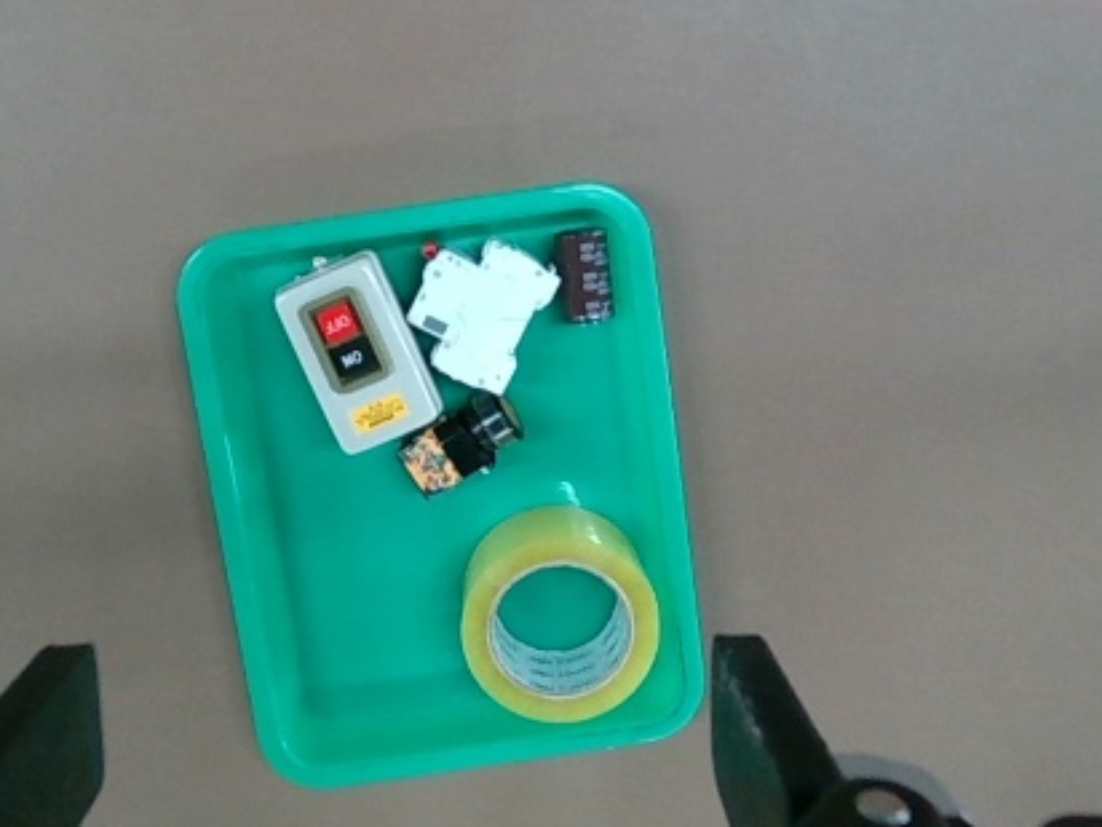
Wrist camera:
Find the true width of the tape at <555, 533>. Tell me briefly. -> The width of the tape at <555, 533> is 10.8 centimeters.
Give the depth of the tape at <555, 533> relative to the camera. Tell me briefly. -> The z-distance from the camera to the tape at <555, 533> is 56.9 centimeters.
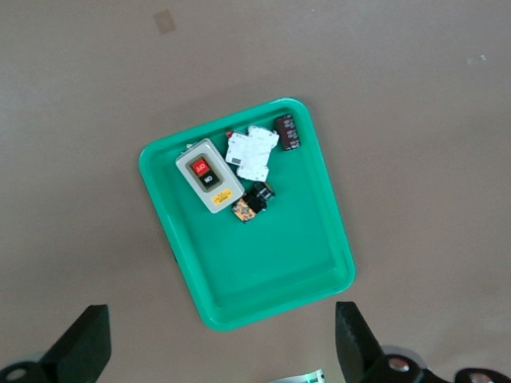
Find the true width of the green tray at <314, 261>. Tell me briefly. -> The width of the green tray at <314, 261> is 25.8 centimeters.
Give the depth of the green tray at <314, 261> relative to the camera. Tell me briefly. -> The z-distance from the camera to the green tray at <314, 261> is 63.0 centimeters.
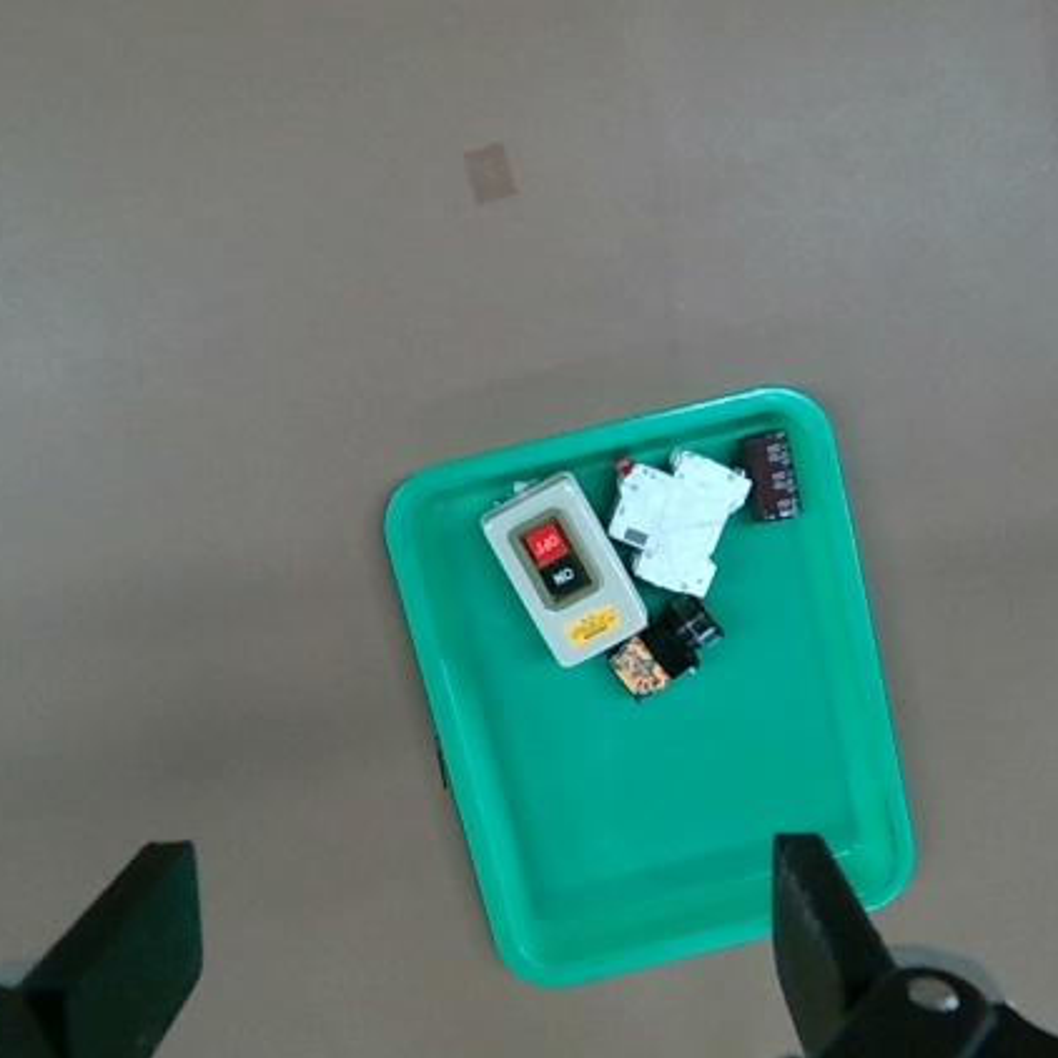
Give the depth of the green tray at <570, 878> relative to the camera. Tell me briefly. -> The z-distance from the camera to the green tray at <570, 878> is 61.2 centimeters.
